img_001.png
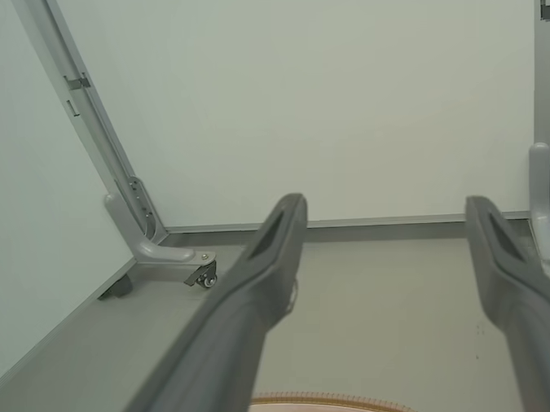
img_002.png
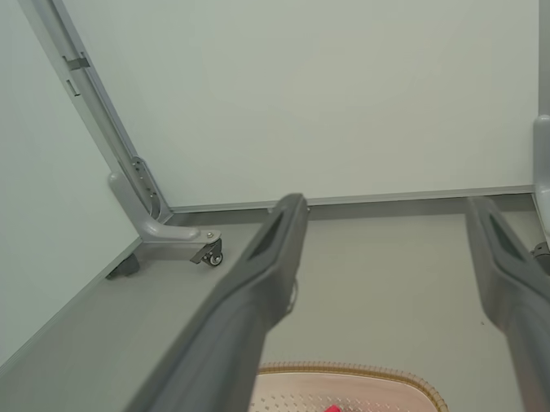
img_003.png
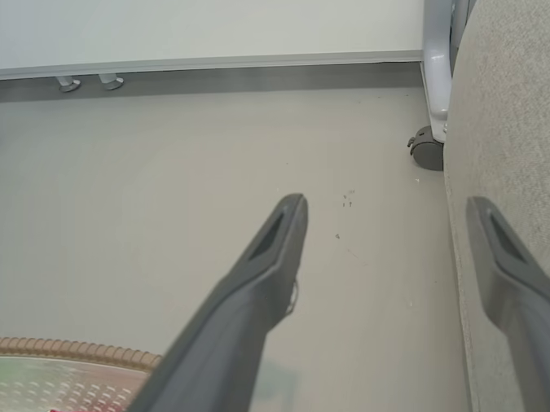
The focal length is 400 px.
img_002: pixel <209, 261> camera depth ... 1.005 metres
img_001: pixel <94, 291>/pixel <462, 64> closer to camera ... Pixel <462, 64>
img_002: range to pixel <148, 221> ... 1.057 metres
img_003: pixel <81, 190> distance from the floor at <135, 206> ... 0.104 metres
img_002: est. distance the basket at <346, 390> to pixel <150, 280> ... 0.686 metres
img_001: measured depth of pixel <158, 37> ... 0.879 metres
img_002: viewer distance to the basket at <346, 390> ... 0.492 metres
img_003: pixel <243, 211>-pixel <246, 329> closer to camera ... Pixel <246, 329>
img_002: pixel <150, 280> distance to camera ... 1.064 metres
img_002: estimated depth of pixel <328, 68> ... 0.781 metres
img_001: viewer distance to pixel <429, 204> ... 0.833 metres
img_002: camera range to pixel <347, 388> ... 0.490 metres
